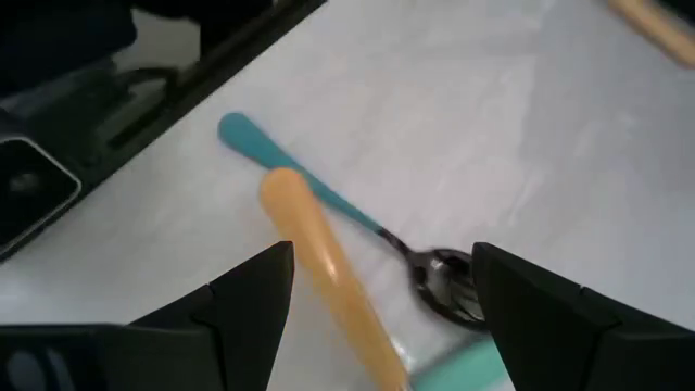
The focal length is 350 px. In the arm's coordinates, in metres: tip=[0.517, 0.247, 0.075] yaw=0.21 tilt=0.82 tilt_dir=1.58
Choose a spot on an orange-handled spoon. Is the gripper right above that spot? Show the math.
Orange-handled spoon: at (320, 261)
Spot straight below the gripper: (355, 284)
Error right in the image ≈ -0.016 m
Error up in the image ≈ 0.008 m
Image right, in the arm's axes = (cos(yaw), sin(yaw)) = (cos(0.21), sin(0.21)) = (0.978, 0.208)
Image up, in the arm's axes = (-sin(yaw), cos(yaw)) = (-0.208, 0.978)
Move = error right × image right + error up × image up = -0.016 × (0.978, 0.208) + 0.008 × (-0.208, 0.978) = (-0.017, 0.004) m
Target = tip + move = (0.517, 0.247) + (-0.017, 0.004) = (0.500, 0.251) m
Distance to move = √((-0.017)² + 0.004²) = 0.017 m
Lined up (within 0.02 m)? 0.017 < 0.02, so yes
